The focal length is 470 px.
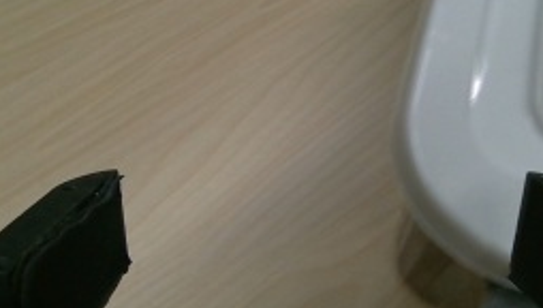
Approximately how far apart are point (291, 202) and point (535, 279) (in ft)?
0.582

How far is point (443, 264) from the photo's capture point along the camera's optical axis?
0.238 metres

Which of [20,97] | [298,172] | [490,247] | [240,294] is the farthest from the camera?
[20,97]

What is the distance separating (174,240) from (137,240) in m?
0.020

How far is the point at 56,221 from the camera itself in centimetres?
7.4

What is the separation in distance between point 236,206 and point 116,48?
0.149 meters

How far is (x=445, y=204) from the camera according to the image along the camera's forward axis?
125 mm

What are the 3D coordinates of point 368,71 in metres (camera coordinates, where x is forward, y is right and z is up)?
(0.302, 0.063, 0.053)

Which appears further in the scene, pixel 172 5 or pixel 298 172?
pixel 172 5

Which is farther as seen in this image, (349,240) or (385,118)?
(385,118)

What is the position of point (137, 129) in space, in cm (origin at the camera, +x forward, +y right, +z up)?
(29.0, -8.3, 1.5)

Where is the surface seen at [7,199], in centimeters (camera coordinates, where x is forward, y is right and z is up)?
(26.5, -15.1, -2.6)

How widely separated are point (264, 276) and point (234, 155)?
0.076 meters

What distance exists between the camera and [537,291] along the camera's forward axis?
0.087 m

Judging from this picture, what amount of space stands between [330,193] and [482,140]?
0.434ft

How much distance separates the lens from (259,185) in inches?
10.49

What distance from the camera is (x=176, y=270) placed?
0.245m

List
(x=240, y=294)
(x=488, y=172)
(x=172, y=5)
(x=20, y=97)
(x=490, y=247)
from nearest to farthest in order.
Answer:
1. (x=490, y=247)
2. (x=488, y=172)
3. (x=240, y=294)
4. (x=20, y=97)
5. (x=172, y=5)

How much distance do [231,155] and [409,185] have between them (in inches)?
6.24

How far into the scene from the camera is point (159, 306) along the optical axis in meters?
0.236

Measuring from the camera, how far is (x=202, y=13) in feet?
1.102

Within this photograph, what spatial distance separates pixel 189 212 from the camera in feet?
0.854

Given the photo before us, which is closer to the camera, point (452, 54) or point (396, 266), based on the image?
point (452, 54)
